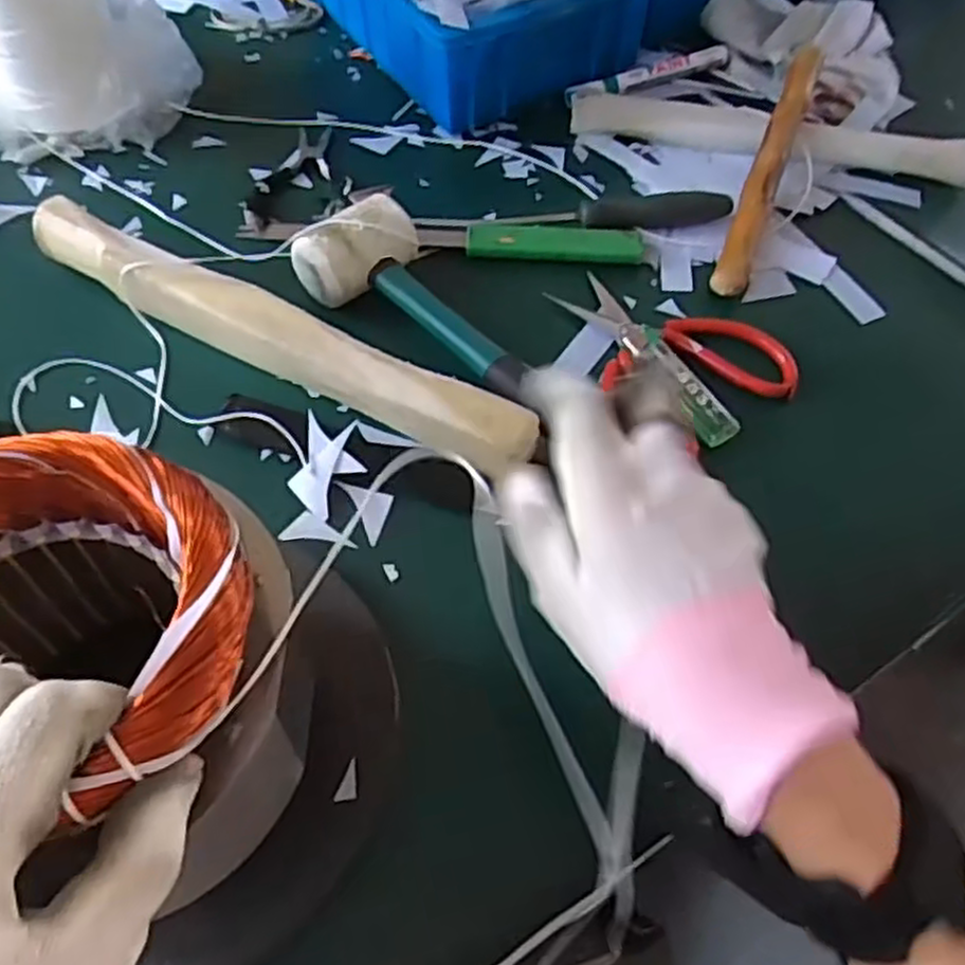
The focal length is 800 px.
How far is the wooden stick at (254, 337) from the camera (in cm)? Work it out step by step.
Edges: (31, 223), (533, 455)
True size ≈ 32.0 cm
Size in the image = √((533 − 31)² + (455 − 223)²) = 553 px
Depth = focal length × true size ÷ size in the image = 800 × 32.0 ÷ 553 = 46.3 cm
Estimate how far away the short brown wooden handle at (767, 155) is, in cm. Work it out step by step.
Edges: (813, 44), (723, 296)
True size ≈ 18.8 cm
Size in the image = √((813 − 723)² + (296 − 44)²) = 268 px
Depth = focal length × true size ÷ size in the image = 800 × 18.8 ÷ 268 = 56.1 cm
